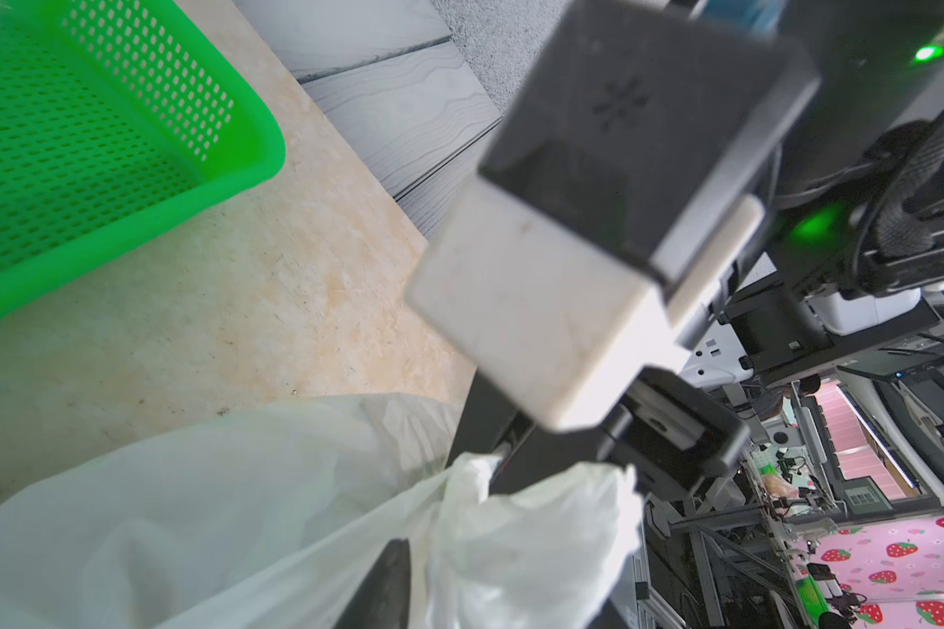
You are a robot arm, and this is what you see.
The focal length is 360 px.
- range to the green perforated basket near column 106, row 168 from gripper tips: 42 cm.
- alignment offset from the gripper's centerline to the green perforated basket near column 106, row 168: 31 cm left / 7 cm up.
